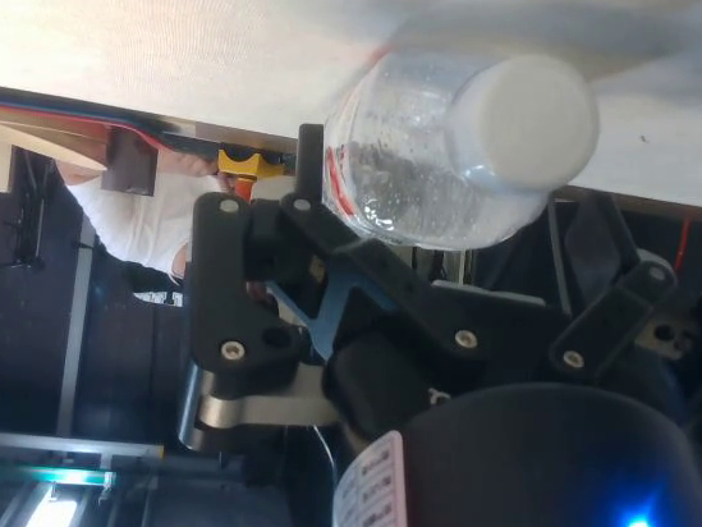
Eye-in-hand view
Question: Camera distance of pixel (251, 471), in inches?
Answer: 186.0 in

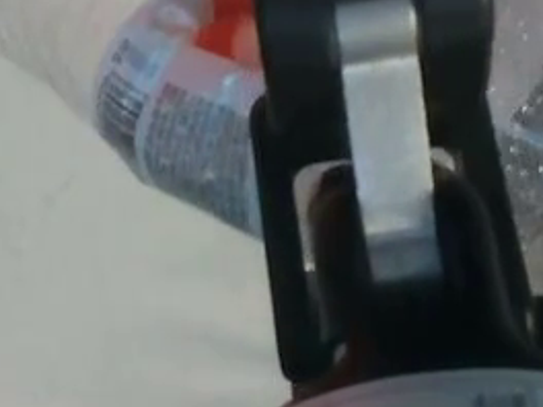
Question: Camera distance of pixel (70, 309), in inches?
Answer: 26.5 in

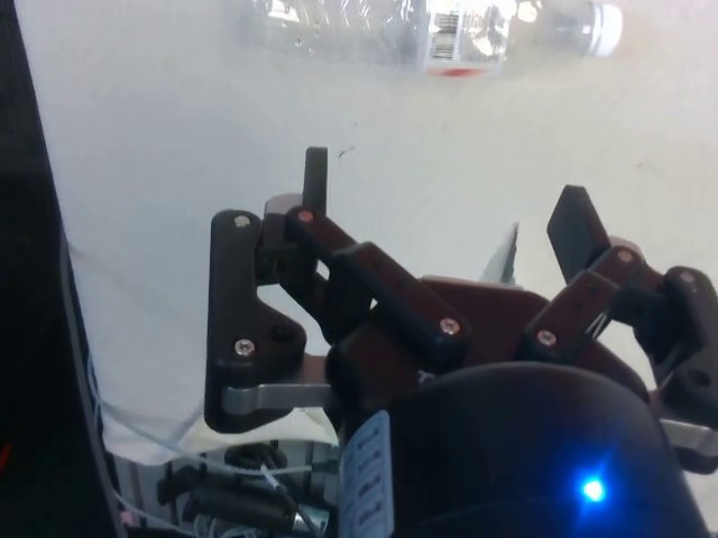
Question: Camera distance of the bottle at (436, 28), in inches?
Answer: 15.8 in

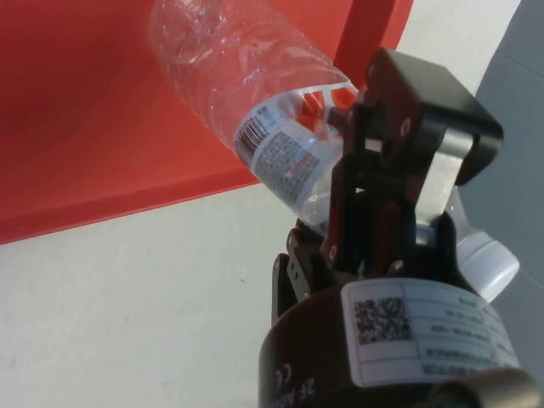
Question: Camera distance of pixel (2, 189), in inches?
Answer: 12.5 in

